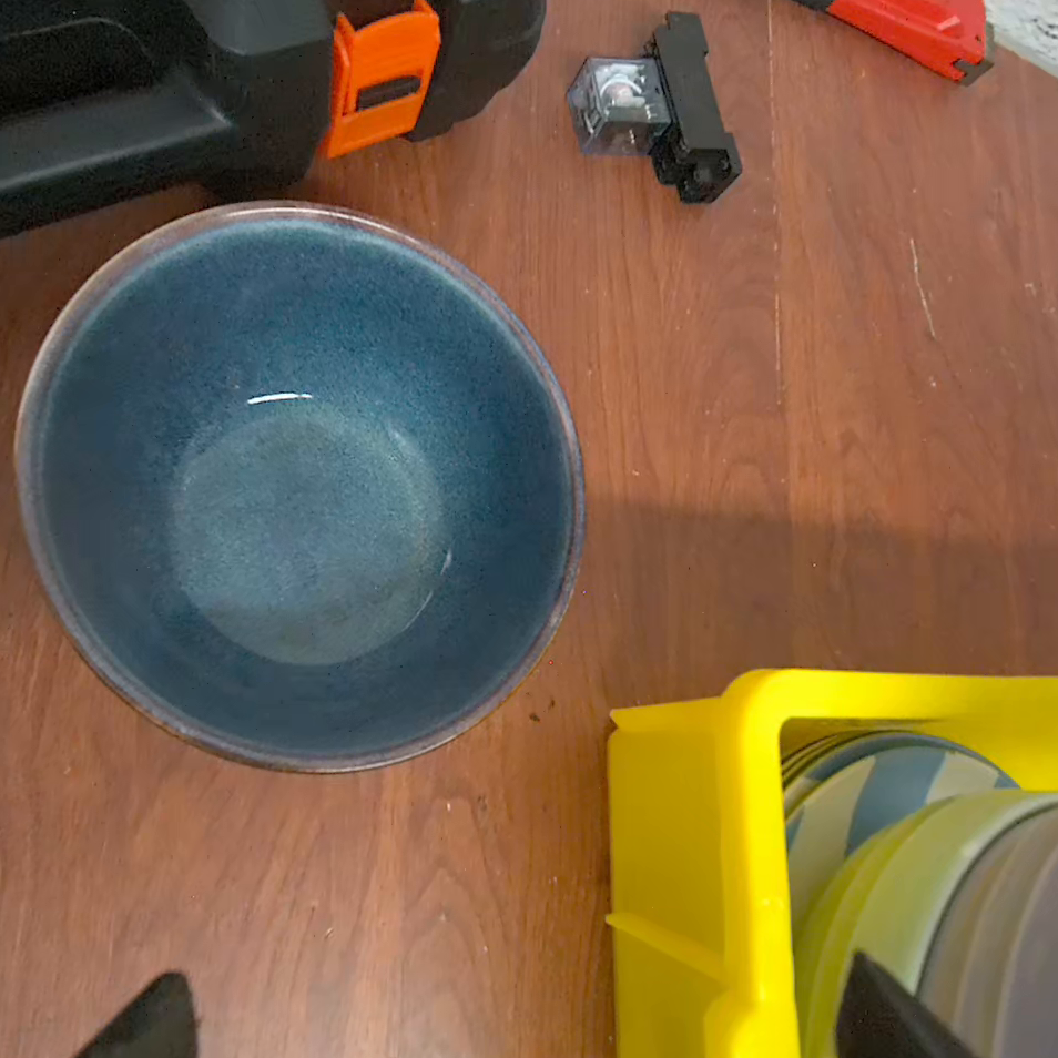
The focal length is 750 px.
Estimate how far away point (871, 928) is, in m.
0.199
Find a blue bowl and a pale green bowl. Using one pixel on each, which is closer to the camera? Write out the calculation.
Blue bowl: at (299, 484), depth ≈ 25.2 cm
Pale green bowl: at (893, 874), depth ≈ 20.7 cm
Depths: 20.7 < 25.2
Answer: pale green bowl
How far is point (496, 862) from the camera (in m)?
0.263
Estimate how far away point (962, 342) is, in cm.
41.3
